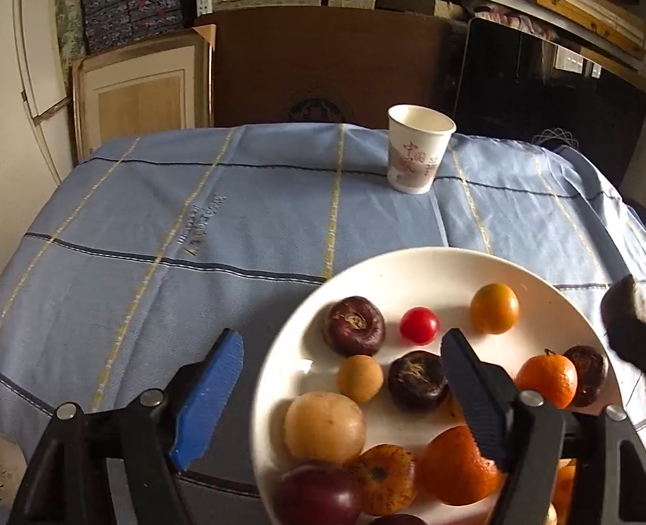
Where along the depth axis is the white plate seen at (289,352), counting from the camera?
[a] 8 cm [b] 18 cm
b
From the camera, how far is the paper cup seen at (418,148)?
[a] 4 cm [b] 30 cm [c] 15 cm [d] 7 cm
b
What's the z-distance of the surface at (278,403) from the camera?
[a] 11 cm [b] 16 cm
b
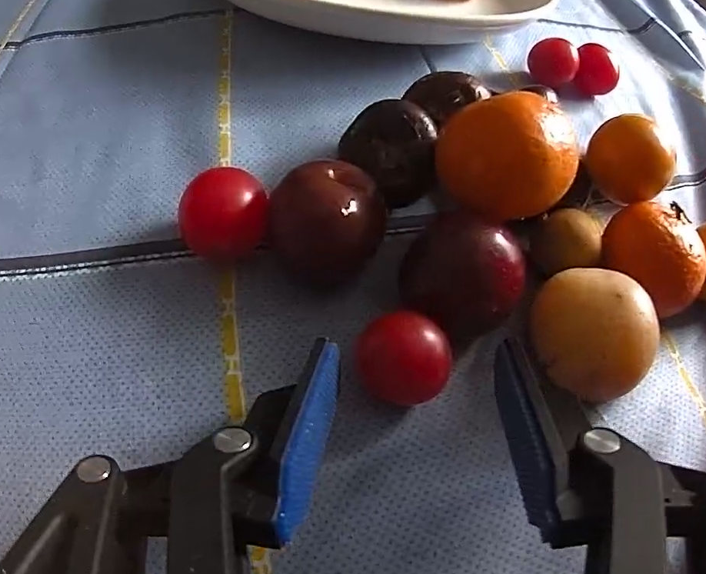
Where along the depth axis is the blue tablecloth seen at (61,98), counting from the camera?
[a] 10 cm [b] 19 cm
b
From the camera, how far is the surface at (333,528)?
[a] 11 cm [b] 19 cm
a
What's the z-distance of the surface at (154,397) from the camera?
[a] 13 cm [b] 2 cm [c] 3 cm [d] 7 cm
a
